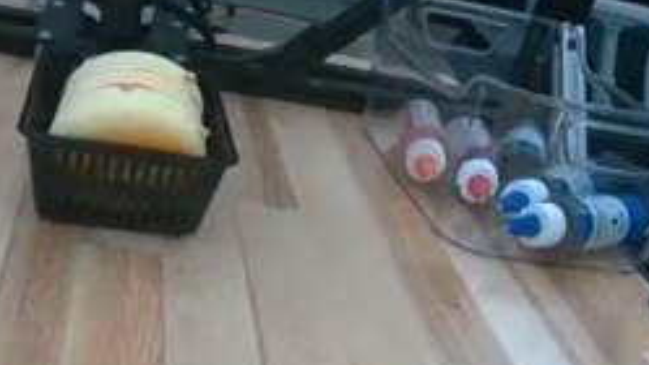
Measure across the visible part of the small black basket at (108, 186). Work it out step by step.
Physical size ≈ 10.7 cm
Edges: (20, 129), (227, 169)
Size in pixels = √((227 − 20)² + (169 − 129)²) = 211 px
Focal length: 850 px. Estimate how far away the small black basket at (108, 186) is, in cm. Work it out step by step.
Depth = focal length × physical size ÷ size in pixels = 850 × 10.7 ÷ 211 = 43.1 cm
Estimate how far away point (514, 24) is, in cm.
70.8
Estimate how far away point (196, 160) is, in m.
0.437
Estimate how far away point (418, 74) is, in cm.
62.4
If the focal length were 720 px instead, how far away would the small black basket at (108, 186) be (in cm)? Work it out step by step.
Depth = focal length × physical size ÷ size in pixels = 720 × 10.7 ÷ 211 = 36.5 cm
